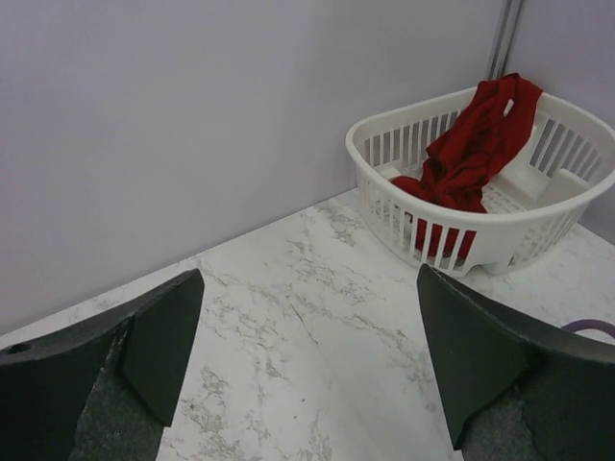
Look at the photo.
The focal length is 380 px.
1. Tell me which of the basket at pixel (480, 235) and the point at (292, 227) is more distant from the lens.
Comparing the basket at pixel (480, 235) with the point at (292, 227), the object at greater depth is the point at (292, 227).
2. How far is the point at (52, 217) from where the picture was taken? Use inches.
The z-distance from the camera to the point at (52, 217) is 21 in.
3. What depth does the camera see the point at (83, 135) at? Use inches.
The point at (83, 135) has a depth from the camera of 19 in.
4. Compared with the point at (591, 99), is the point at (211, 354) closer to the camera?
yes
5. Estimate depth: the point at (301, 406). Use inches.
The point at (301, 406) appears at a camera distance of 19 in.
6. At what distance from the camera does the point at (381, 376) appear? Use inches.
The camera sees the point at (381, 376) at a depth of 20 in.
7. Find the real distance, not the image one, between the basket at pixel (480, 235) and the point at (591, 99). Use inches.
The direct distance between the basket at pixel (480, 235) and the point at (591, 99) works out to 14 in.
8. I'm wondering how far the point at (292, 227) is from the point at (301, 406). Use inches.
A straight line from the point at (301, 406) to the point at (292, 227) would be 13 in long.
